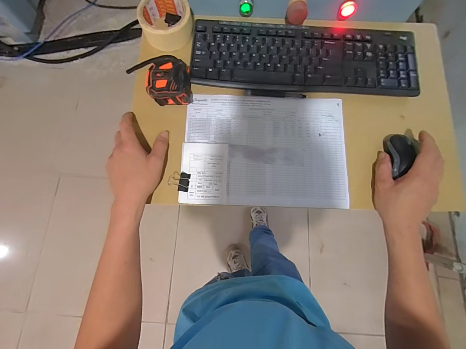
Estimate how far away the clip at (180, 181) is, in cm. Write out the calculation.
Edges: (168, 179), (189, 183)
Real size across the line of sight ≈ 3.8 cm
Apparent size = √((189 - 168)² + (183 - 179)²) = 21 px
Focal length ≈ 230 px
Depth = focal length × real size / apparent size = 230 × 3.8 / 21 = 41.6 cm
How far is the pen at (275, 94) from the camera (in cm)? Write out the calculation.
Edges: (243, 92), (306, 96)
Real size across the line of sight ≈ 12.1 cm
Apparent size = √((306 - 243)² + (96 - 92)²) = 63 px
Depth = focal length × real size / apparent size = 230 × 12.1 / 63 = 44.2 cm
